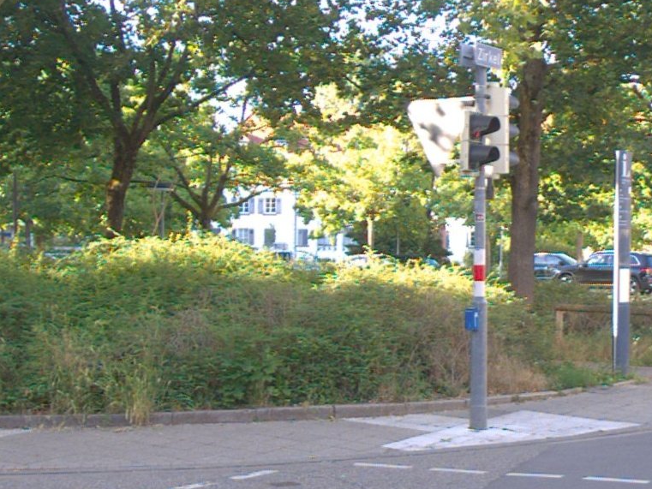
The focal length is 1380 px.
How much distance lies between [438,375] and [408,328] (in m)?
0.75

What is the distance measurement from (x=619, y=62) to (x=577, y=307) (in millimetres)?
3931

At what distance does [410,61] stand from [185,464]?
41.6ft

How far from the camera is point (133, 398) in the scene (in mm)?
13199

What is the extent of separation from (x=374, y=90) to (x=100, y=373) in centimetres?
1165

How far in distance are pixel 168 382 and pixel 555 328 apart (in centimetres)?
946

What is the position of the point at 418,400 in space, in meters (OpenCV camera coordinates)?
(0.94, 1.51, 14.08)

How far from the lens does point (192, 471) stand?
1119 centimetres

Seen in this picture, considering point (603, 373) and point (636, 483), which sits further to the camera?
point (603, 373)

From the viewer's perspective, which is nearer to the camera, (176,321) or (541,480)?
(541,480)

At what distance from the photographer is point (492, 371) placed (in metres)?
15.1

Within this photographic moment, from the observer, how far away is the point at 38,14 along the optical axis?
1001 inches

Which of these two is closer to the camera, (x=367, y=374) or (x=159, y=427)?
(x=159, y=427)

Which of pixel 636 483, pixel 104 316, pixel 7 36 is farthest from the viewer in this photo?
pixel 7 36

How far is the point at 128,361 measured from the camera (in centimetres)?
1343

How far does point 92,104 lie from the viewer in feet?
85.9

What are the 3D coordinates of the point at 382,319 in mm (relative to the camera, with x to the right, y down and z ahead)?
(589, 737, 14461)

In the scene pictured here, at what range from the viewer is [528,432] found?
42.6ft

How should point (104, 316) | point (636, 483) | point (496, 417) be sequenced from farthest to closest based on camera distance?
point (104, 316)
point (496, 417)
point (636, 483)

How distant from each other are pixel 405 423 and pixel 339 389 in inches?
33.2

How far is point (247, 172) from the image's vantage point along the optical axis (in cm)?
4213

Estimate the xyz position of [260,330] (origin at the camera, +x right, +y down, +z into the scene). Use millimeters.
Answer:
(-651, 824, 14000)

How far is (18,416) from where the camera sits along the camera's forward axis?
13102mm
